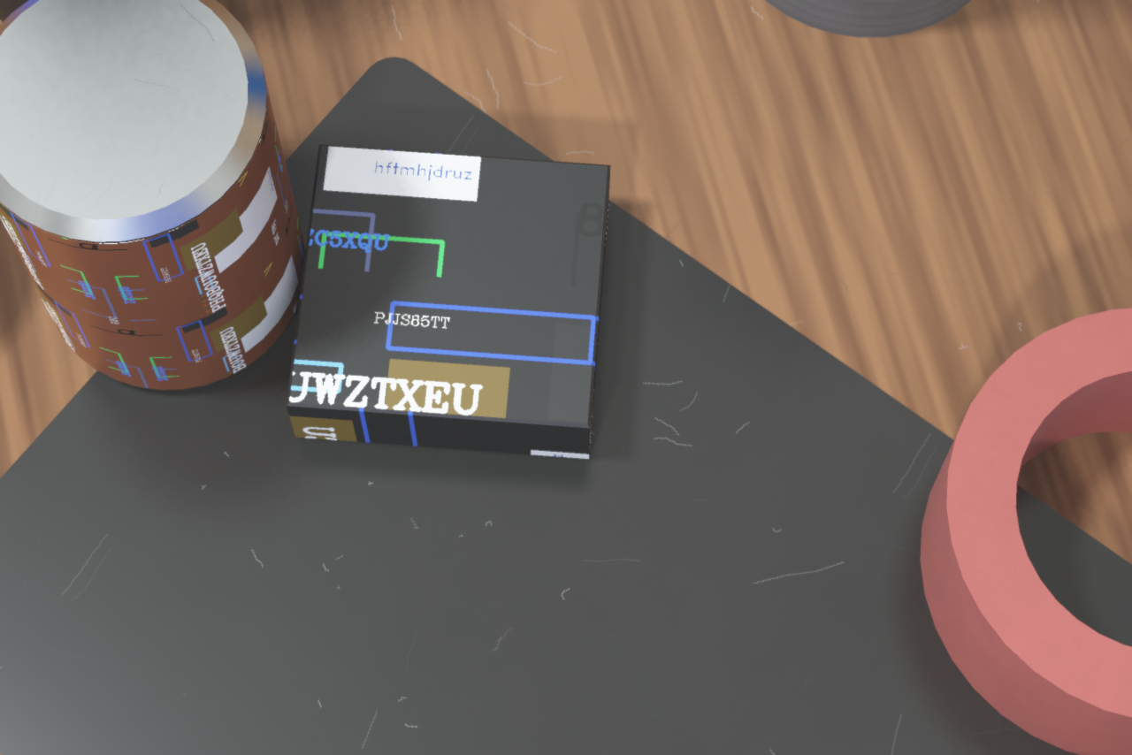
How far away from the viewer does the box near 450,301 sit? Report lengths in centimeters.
66.5 cm
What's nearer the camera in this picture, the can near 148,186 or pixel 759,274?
The can near 148,186
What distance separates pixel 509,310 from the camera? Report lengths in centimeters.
66.4 cm
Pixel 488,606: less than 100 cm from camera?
Yes
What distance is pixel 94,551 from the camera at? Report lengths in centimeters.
66.7 cm
